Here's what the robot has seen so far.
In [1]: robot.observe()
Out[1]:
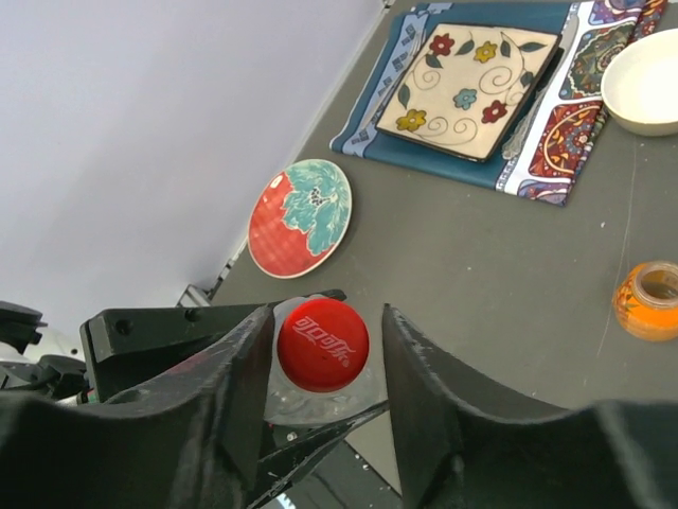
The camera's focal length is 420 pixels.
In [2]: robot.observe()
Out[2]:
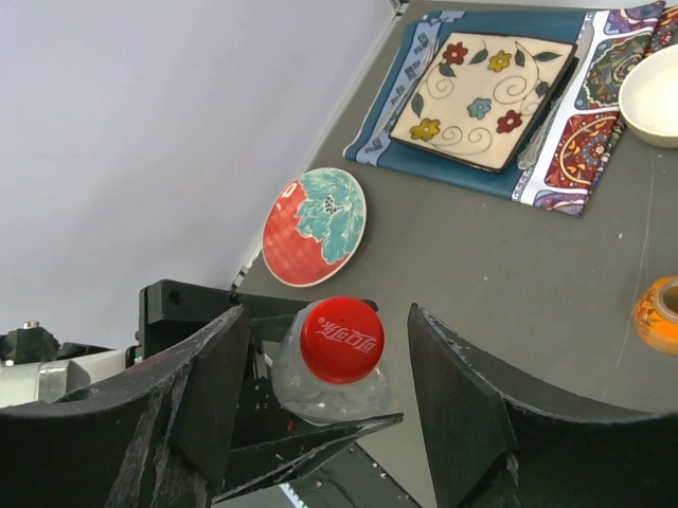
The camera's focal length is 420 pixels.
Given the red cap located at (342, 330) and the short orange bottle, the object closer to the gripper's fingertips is the red cap.
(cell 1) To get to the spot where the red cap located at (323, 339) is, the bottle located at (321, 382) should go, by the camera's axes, 0.001m to the right, 0.013m up and 0.002m forward.
